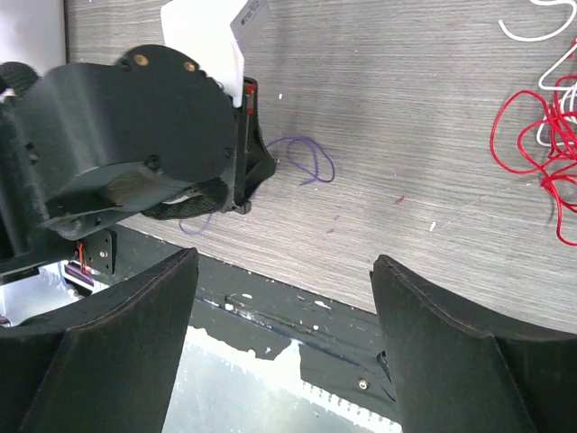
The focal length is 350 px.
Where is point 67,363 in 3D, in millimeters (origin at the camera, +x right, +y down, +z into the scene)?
(-40, 26, 62)

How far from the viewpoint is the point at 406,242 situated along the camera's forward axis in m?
0.312

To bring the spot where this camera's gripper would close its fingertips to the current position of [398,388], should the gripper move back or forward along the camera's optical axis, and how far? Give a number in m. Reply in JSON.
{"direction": "back", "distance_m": 0.037}

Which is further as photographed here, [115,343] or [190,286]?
[190,286]

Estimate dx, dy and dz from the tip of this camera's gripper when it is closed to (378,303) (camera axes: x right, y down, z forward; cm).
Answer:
(3.7, 1.6, -1.2)

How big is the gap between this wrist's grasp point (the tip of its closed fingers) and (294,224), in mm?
214

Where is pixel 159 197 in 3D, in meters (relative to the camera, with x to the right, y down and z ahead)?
(-0.057, -0.008, 0.154)

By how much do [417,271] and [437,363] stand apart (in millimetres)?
243

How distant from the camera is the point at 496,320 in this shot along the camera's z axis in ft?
0.253

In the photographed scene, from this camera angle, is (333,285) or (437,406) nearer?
(437,406)

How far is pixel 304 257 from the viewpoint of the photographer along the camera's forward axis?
1.197 feet

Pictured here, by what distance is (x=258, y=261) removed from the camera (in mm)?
394

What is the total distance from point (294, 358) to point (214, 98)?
322mm

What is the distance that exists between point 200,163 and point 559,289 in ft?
0.921

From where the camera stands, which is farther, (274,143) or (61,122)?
(274,143)

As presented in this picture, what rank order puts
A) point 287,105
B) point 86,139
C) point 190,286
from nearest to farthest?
point 86,139 → point 190,286 → point 287,105

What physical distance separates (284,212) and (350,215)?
71mm

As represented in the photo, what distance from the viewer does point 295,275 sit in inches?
14.71

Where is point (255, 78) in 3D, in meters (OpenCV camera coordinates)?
(-0.034, -0.138, 0.352)

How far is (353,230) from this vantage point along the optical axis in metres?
0.333

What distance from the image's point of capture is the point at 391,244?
1.047ft

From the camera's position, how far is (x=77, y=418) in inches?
2.75

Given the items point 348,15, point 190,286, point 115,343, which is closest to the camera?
point 115,343

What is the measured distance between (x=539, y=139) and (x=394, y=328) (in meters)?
0.219

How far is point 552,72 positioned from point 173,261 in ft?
0.912

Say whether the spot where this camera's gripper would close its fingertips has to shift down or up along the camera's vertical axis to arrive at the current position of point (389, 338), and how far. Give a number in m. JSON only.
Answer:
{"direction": "down", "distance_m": 0.024}

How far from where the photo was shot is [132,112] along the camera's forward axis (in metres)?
0.120
